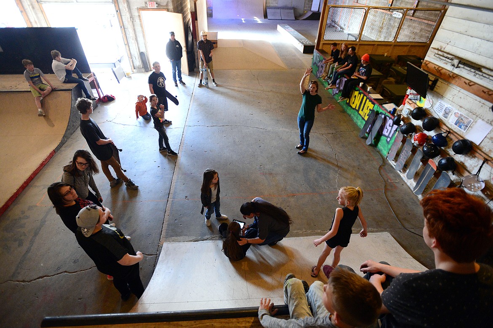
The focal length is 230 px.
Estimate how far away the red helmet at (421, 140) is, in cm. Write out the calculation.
Edges: (413, 138), (427, 138)
Real span ≈ 30.2 cm
Apparent span = 427 - 413 = 14 px
Distance from the camera = focal length · real span / apparent span = 230 · 30.2 / 14 = 496.1 cm
